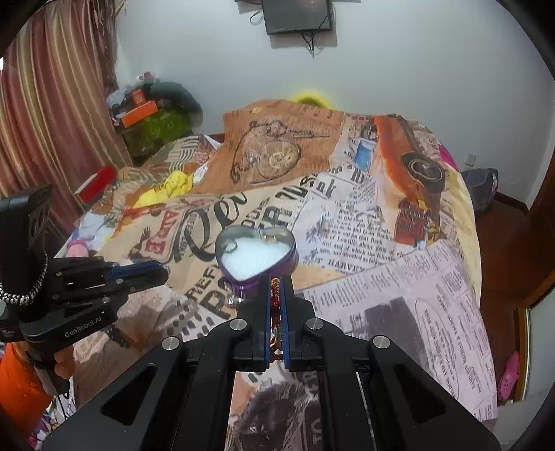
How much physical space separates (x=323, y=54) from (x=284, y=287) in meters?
1.390

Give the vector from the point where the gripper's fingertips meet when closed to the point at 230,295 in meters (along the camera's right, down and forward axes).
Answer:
(-0.048, 0.040, 0.109)

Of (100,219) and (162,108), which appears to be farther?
(162,108)

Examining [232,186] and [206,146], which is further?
[206,146]

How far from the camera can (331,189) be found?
38.4 cm

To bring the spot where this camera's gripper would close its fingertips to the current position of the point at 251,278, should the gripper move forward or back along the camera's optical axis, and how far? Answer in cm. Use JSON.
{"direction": "forward", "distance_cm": 8.8}

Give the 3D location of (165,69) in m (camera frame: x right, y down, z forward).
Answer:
(-0.879, -1.333, 1.261)

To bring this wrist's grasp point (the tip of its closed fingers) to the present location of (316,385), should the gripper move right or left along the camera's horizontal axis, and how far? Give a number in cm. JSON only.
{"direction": "right", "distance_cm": 3.9}

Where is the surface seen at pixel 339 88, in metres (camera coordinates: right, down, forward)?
(0.427, -0.873, 1.074)

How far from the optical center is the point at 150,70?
1282mm

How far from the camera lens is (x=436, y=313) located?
0.564ft

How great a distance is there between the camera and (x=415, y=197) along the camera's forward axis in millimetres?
442

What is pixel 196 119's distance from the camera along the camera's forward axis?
158.1cm

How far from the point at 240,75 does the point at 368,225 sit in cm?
144.3

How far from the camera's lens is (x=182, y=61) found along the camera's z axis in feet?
3.889

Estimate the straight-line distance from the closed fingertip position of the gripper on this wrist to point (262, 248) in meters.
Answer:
0.141

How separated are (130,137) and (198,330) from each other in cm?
174.9

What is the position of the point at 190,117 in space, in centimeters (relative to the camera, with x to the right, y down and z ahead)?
(-68.2, -96.1, 157.5)

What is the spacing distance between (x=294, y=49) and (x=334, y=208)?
125.2 cm

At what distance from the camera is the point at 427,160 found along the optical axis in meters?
0.472

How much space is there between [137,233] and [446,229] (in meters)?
0.655

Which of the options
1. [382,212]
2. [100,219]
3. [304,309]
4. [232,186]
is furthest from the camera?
[100,219]

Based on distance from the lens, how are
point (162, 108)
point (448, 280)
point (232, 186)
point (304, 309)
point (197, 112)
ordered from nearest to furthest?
point (304, 309) → point (448, 280) → point (232, 186) → point (162, 108) → point (197, 112)

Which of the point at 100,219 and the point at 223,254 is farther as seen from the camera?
the point at 100,219

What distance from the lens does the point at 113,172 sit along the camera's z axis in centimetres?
100.5

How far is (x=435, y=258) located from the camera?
229mm

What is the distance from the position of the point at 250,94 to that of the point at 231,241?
1.404 m
